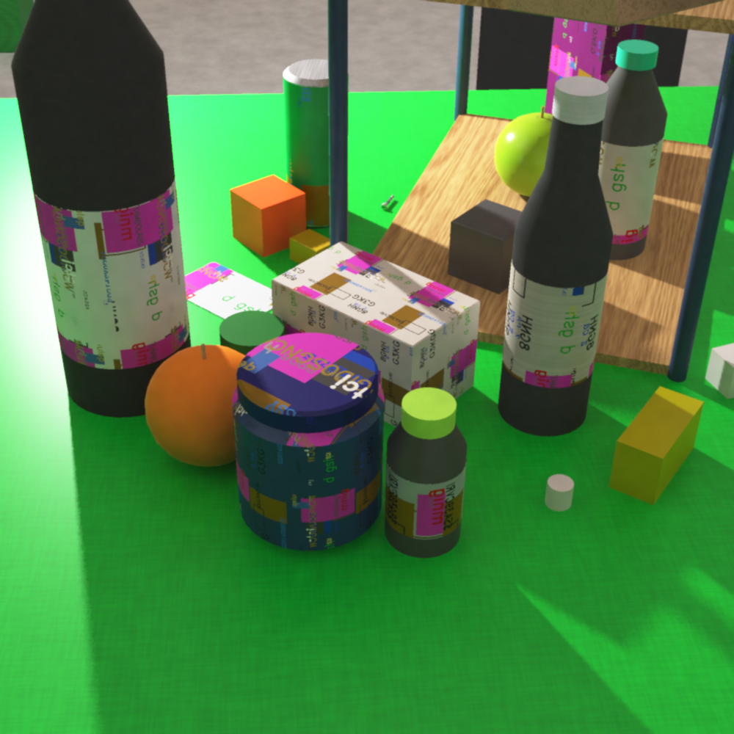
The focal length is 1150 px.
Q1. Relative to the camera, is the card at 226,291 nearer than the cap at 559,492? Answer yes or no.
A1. no

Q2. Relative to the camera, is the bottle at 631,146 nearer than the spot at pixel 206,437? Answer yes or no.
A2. no

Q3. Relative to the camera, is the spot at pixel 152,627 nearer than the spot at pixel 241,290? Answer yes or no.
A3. yes

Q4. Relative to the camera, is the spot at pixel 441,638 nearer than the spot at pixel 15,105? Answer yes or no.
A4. yes

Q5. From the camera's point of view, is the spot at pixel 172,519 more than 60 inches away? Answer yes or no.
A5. no

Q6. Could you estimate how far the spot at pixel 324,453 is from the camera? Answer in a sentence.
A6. The camera depth at the spot at pixel 324,453 is 24.7 inches.

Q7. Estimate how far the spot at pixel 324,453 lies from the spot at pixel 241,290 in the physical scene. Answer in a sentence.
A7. The real-world distance between the spot at pixel 241,290 and the spot at pixel 324,453 is approximately 12.3 inches.

